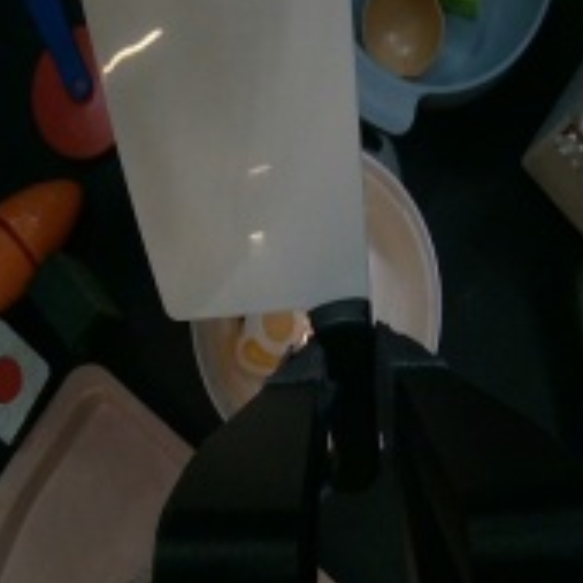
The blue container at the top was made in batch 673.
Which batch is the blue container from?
Batch 673
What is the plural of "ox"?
Oxen
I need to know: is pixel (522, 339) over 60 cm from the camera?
no
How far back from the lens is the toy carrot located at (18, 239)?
roughly 29.5 cm
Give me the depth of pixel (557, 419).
roughly 29.2 cm
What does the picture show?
A dark gripper holds a toy cleaver with a pale blade above a round pan or bowl, with other toy kitchen items scattered on a dark surface.
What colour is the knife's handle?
Black
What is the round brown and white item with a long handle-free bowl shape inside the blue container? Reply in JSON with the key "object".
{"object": "spoon"}
